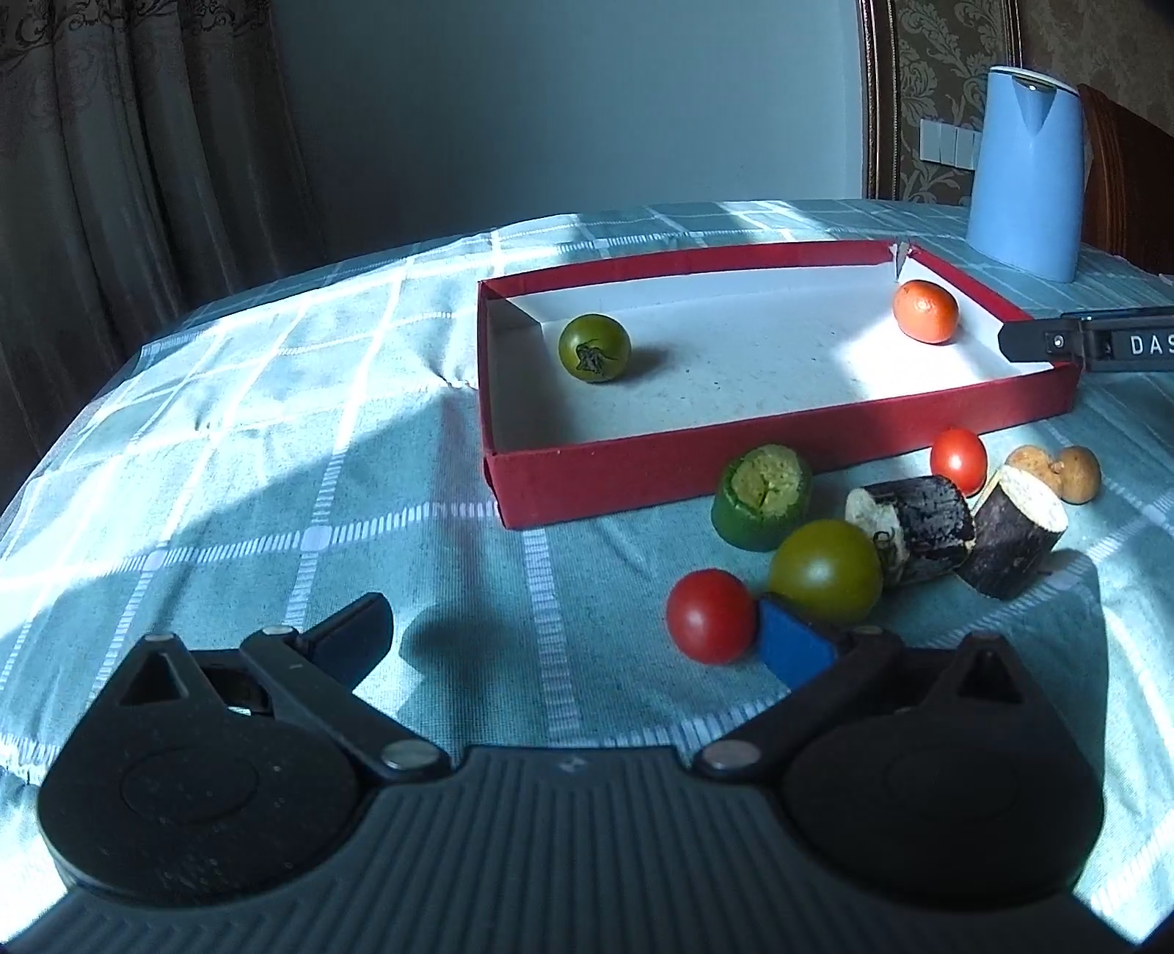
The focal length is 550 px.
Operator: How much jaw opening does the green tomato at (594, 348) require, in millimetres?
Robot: Roughly 35 millimetres.
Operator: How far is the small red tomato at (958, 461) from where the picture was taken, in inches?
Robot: Roughly 6.9 inches.
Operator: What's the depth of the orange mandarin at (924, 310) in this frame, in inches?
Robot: Roughly 10.5 inches.
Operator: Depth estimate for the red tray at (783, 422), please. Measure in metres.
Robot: Roughly 0.176 metres.
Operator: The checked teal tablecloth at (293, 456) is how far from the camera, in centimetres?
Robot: Roughly 25.0 centimetres.
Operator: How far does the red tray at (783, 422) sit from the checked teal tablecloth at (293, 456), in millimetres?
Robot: Roughly 225 millimetres.
